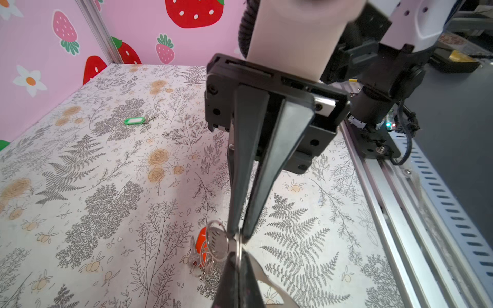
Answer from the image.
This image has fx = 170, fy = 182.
Q1. What's the lateral misalignment of the green key at (135, 121) relative to the jaws? Use a full sentence.
A1. The left/right gap between the gripper fingers and the green key at (135, 121) measures 23.8 cm left.

Q2. The green key at (135, 121) — how far ahead of the fingertips along the approach axis? Use a full sentence.
A2. The forward offset of the green key at (135, 121) from the gripper's fingertips along the approach axis is 34.1 cm.

